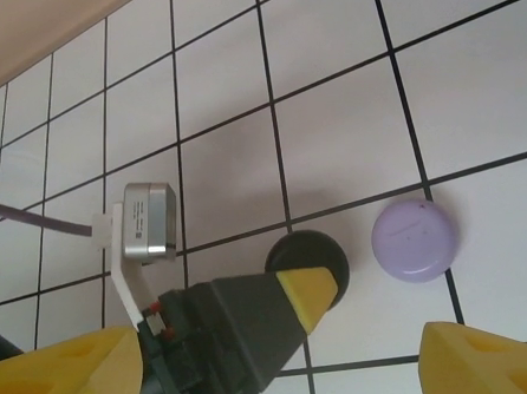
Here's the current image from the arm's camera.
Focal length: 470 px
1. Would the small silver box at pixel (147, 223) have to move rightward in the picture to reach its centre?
Yes.
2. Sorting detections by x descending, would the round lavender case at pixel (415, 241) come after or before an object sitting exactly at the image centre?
Before.
